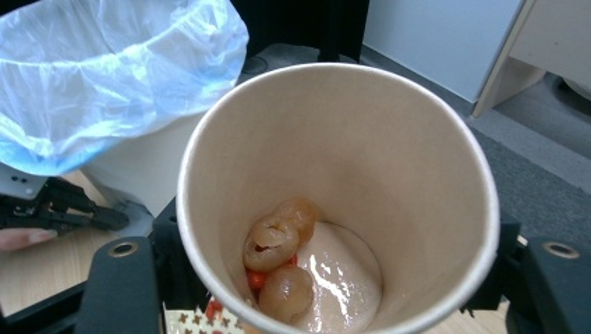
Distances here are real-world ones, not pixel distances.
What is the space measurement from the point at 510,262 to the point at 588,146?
1.74m

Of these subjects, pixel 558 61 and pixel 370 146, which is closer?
pixel 370 146

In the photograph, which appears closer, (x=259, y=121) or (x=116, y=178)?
(x=259, y=121)

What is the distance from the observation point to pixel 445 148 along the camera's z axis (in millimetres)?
82

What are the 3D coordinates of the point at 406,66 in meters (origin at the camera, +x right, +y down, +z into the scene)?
(0.622, -0.561, 1.681)

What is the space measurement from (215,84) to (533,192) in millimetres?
1317

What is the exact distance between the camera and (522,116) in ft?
4.80

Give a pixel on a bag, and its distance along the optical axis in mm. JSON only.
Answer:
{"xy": [105, 77], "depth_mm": 236}

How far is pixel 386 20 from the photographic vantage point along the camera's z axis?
1.64 m

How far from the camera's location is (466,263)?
2.55 inches

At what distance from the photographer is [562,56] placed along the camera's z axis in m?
1.10

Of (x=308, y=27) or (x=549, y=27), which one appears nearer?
(x=549, y=27)

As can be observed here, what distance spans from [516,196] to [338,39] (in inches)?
43.22

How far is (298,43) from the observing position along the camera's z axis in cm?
180.4

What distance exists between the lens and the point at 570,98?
1542 mm

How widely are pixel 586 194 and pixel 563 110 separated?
0.56 meters

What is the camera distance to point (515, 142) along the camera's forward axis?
1340 millimetres

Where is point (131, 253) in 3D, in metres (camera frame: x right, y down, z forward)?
(-0.034, 0.019, 0.064)
